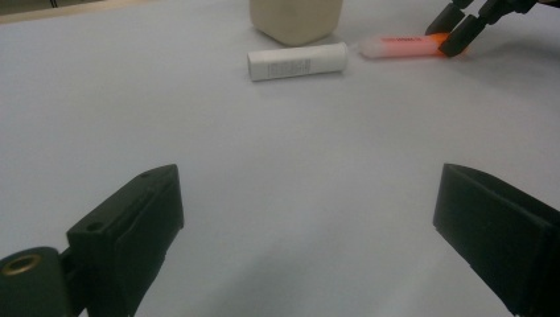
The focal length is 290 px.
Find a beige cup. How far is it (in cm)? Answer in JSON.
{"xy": [296, 19], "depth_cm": 27.3}
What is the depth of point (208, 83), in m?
0.247
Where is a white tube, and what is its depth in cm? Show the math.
Location: (297, 61)
Edges: (247, 66), (346, 57)
Apparent span = √((346 - 247)² + (66 - 57)²) = 99 px
Physical span ≈ 8.9 cm
Depth = focal length · physical span / apparent span = 290 · 8.9 / 99 = 26.1 cm
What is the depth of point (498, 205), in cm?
7.0
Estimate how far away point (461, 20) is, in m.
0.306
